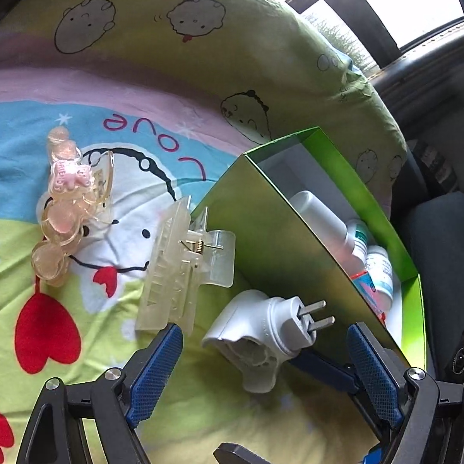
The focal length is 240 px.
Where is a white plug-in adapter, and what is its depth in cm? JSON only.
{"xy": [264, 336], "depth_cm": 11.9}
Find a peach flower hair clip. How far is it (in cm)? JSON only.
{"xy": [67, 204], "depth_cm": 8.4}
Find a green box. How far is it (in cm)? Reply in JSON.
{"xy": [287, 243], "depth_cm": 15.1}
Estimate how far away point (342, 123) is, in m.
0.389
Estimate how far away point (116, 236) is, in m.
0.124
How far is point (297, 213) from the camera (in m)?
0.137
